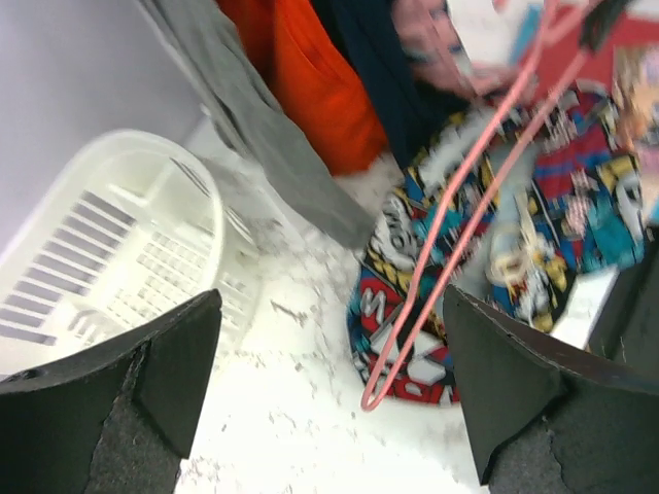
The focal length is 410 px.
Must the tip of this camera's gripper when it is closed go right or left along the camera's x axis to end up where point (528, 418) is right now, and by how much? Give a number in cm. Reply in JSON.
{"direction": "right", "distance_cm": 4.2}

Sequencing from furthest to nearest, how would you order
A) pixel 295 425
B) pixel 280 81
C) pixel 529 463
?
pixel 295 425 > pixel 280 81 > pixel 529 463

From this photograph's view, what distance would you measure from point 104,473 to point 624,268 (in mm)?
543

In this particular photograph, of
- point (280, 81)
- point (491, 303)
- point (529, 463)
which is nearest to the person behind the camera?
point (529, 463)

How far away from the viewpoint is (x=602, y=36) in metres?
0.30

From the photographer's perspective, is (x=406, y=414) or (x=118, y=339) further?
(x=406, y=414)

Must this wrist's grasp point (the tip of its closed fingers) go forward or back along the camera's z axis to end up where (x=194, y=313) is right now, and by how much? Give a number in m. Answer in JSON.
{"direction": "back", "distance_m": 0.028}

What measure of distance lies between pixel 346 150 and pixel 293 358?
0.28m

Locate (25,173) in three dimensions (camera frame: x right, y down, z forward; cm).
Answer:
(-42.9, -10.4, 55.2)

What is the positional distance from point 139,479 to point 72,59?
2.074 feet

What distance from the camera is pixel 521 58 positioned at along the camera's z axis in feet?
1.90

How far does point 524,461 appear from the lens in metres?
0.09

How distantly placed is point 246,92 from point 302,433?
399mm

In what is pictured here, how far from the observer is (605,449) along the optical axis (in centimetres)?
6.1

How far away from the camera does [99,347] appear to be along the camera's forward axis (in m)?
0.09

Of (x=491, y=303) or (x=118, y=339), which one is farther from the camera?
(x=491, y=303)

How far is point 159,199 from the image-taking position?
609 millimetres

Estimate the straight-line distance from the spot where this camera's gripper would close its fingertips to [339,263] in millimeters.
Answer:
419

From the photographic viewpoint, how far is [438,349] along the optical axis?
16.75 inches

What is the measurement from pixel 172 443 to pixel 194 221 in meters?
0.57

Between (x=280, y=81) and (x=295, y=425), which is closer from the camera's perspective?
(x=280, y=81)

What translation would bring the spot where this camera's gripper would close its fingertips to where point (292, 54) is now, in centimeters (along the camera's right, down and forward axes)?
(-3.2, -17.5, 17.4)

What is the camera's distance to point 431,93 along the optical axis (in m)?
0.50

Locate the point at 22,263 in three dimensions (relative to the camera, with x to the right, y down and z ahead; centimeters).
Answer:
(-44.6, 2.2, 56.8)

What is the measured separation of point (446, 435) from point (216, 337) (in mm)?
395

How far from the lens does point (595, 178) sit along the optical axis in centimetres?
44.6

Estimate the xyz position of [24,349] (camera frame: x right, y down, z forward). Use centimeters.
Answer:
(-46.7, 15.1, 59.9)
